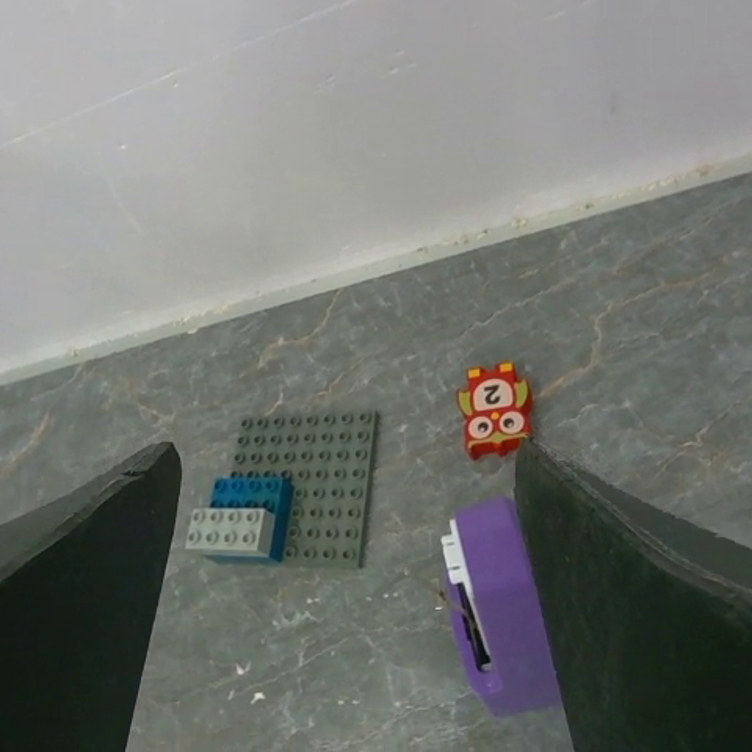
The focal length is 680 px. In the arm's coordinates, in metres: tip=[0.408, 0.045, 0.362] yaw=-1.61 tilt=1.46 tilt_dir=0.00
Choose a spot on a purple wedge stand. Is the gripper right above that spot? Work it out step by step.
Purple wedge stand: at (508, 669)
Where the gripper would land: (506, 626)
Gap right in the picture ≈ -0.016 m
Gap up in the picture ≈ -0.006 m
Picture right, in the arm's axes = (cos(yaw), sin(yaw)) = (cos(-1.61), sin(-1.61)) = (-0.039, -0.999)
Picture up, in the arm's axes = (-sin(yaw), cos(yaw)) = (0.999, -0.039)
Move = gap right × picture right + gap up × picture up = -0.016 × (-0.039, -0.999) + (-0.006) × (0.999, -0.039) = (-0.005, 0.016) m
Target = tip + move = (0.408, 0.045) + (-0.005, 0.016) = (0.403, 0.061) m
Distance to move = √((-0.005)² + 0.016²) = 0.017 m
Lined up (within 0.02 m)? 0.017 < 0.02, so yes
